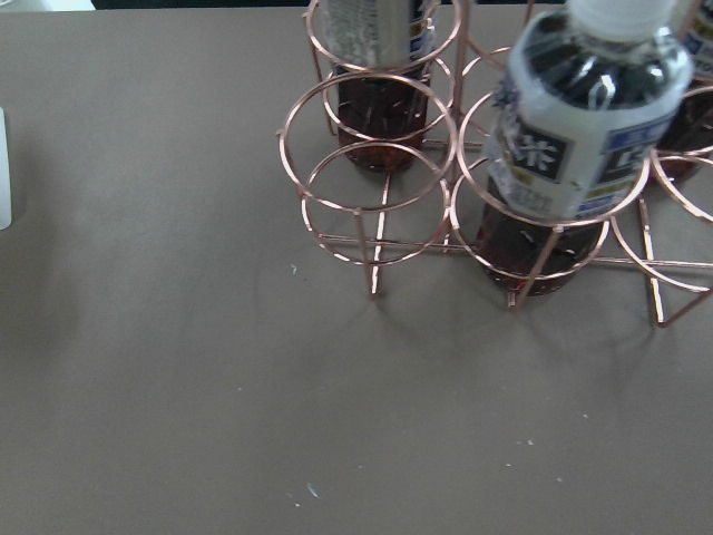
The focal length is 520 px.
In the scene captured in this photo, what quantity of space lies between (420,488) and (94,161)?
1.131ft

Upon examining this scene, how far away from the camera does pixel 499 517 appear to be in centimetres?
27.9

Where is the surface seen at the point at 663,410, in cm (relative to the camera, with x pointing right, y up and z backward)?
(17.5, -8.0, -29.6)

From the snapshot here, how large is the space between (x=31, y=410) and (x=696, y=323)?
42.0cm

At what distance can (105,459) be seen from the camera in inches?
12.32

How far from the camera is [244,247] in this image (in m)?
0.37

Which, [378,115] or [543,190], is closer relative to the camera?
[543,190]

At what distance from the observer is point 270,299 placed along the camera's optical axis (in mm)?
348

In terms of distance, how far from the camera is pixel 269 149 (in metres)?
0.40

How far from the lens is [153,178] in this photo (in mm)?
400

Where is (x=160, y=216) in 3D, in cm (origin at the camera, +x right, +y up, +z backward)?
(-14.5, 4.0, -38.5)

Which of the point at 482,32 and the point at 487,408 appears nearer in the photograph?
the point at 487,408

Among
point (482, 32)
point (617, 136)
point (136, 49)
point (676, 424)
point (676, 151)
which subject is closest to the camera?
point (617, 136)

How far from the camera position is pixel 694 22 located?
0.870 ft

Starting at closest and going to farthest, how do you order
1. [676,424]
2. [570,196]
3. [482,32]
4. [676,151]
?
[570,196] < [676,424] < [676,151] < [482,32]

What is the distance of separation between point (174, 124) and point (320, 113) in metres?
0.12

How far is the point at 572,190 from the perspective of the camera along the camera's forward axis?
8.18 inches

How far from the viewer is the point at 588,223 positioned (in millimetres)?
228

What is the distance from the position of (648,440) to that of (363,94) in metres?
0.26

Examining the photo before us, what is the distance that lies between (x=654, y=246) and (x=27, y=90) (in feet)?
1.70

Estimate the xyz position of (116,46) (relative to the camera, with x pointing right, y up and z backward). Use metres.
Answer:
(-0.218, 0.203, -0.467)

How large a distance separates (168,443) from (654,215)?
0.35m

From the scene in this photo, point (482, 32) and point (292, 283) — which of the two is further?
point (482, 32)
